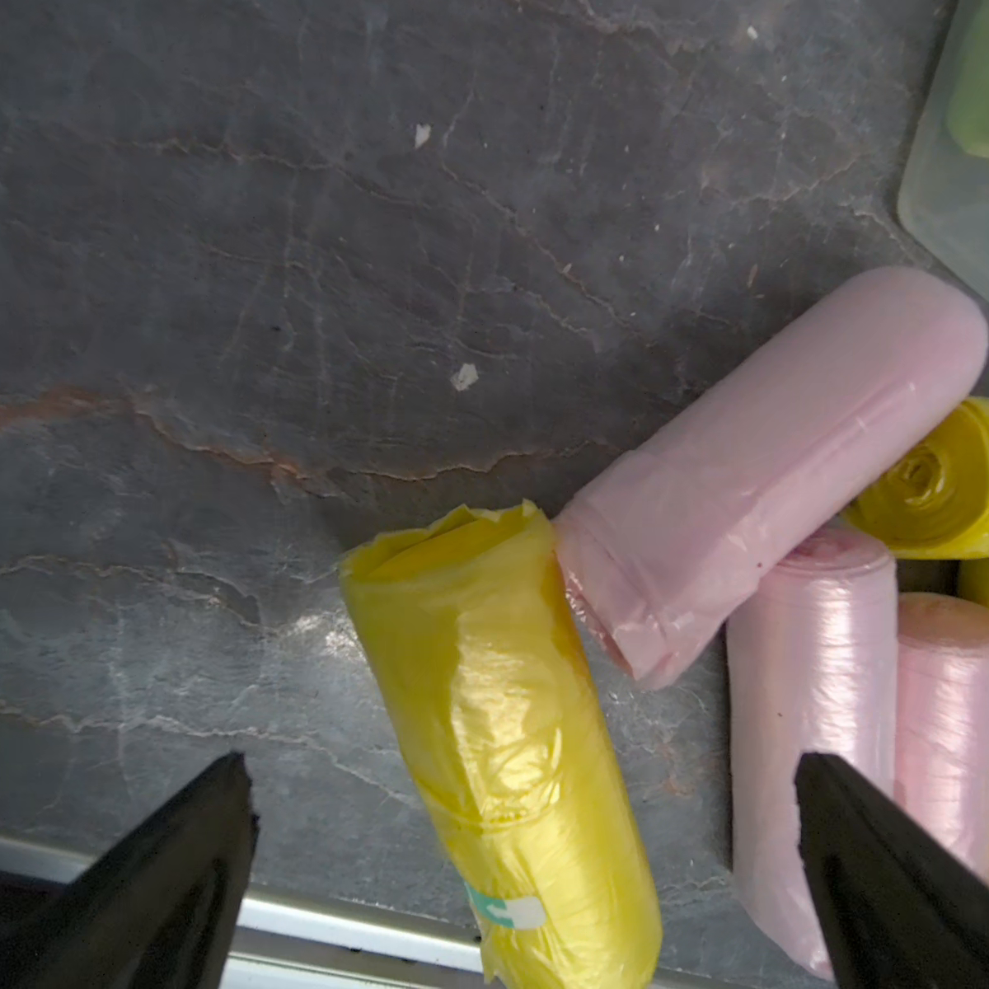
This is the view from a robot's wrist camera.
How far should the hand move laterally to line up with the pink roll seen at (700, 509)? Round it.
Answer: Right: 2 in.
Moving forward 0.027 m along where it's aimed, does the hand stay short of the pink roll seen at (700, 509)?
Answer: Yes.
